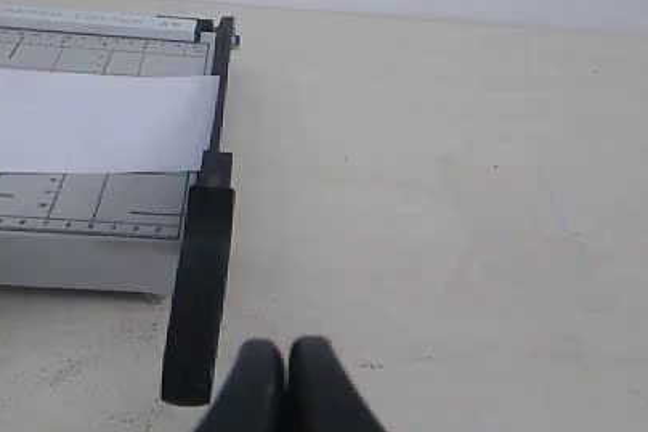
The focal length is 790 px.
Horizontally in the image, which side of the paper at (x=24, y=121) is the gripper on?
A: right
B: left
A
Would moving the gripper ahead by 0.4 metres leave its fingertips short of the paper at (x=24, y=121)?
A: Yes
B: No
B
